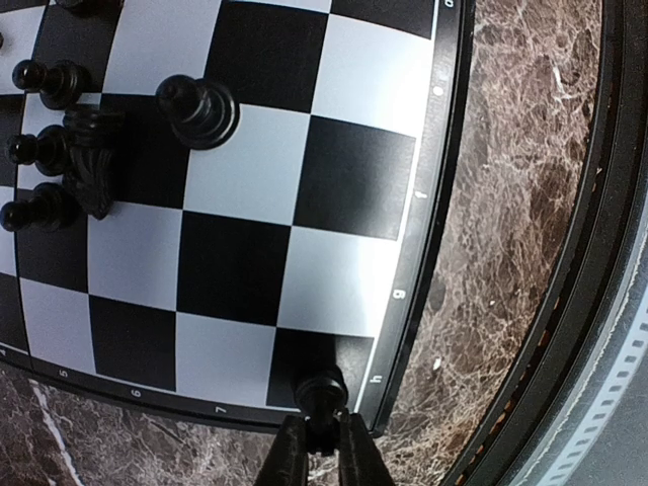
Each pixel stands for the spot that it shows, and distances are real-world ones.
pixel (348, 46) ↔ pixel (595, 132) distance: 12.3 centimetres.
pixel (87, 128) distance from viewpoint: 7.1 centimetres.
pixel (326, 84) distance from viewpoint: 8.9 centimetres.
est. distance pixel (326, 84) to pixel (136, 254): 7.4 centimetres.
